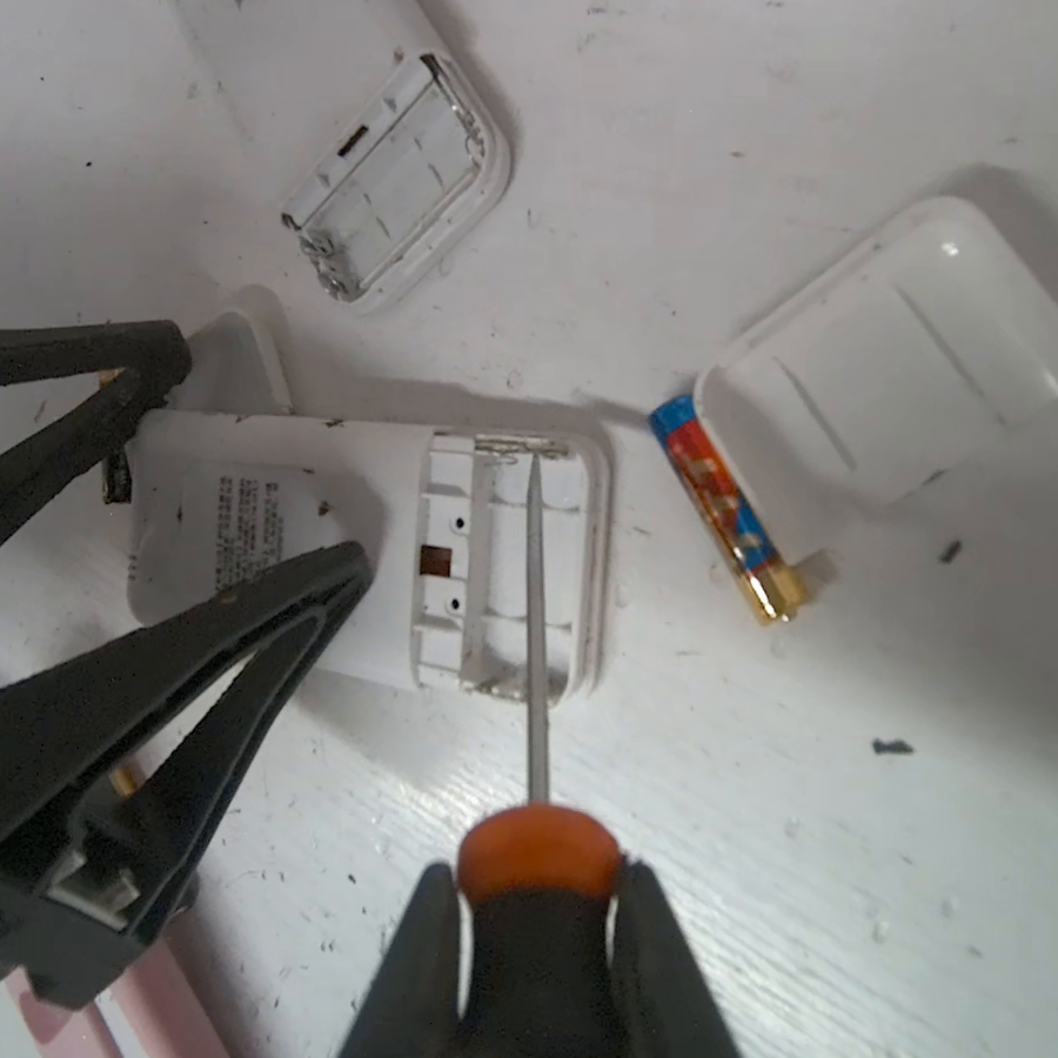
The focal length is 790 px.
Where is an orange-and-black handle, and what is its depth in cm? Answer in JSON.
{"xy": [538, 856], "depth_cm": 8.1}
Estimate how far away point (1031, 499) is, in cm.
13.1
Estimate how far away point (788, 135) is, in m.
0.150
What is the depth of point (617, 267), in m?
0.164
